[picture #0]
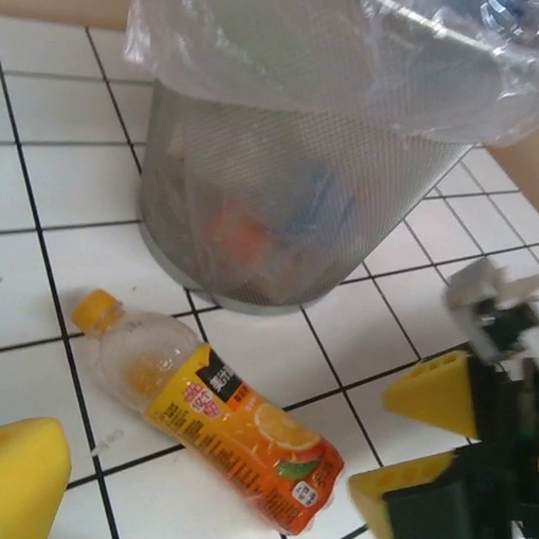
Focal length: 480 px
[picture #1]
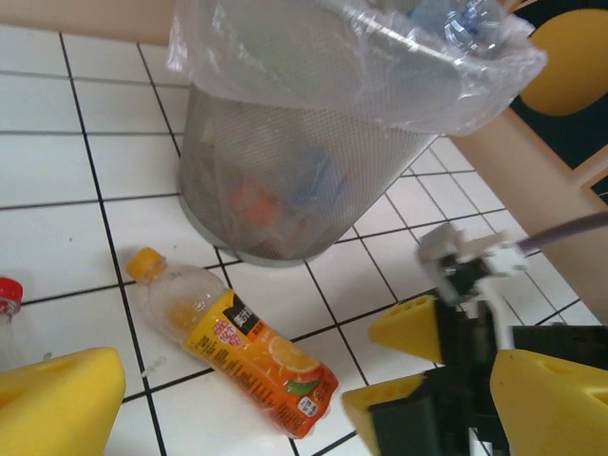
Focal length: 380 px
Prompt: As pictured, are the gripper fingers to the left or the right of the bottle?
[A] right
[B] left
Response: A

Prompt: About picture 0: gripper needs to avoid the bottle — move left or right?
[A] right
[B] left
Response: A

